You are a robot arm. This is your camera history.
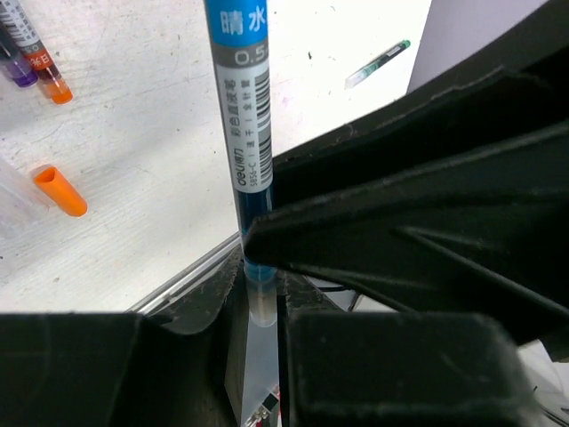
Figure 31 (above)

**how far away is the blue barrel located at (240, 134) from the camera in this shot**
About 0.07 metres.

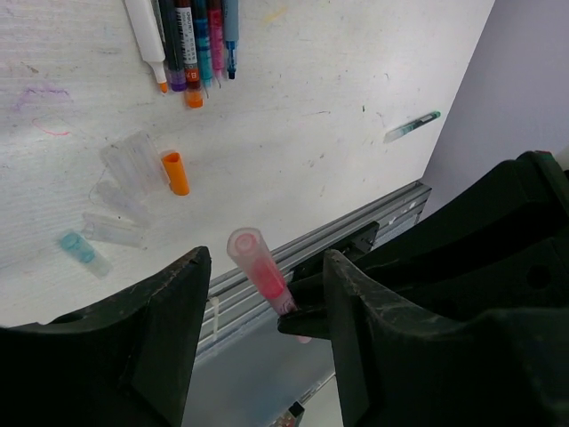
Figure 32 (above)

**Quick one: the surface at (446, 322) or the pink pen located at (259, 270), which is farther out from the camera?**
The pink pen located at (259, 270).

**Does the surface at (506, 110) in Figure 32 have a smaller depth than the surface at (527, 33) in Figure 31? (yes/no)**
No.

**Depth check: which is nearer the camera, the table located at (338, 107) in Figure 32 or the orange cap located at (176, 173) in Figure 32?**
The orange cap.

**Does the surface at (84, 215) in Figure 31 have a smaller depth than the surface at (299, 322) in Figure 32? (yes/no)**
No.

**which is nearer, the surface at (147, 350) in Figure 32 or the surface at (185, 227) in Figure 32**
The surface at (147, 350) in Figure 32.

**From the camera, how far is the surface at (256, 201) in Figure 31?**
About 0.08 metres.

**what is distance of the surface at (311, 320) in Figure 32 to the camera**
About 0.16 metres.

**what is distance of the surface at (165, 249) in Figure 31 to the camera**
About 0.29 metres.

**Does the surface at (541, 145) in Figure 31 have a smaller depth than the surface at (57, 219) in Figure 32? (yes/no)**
Yes.

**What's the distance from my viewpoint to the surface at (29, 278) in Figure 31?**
About 0.21 metres.

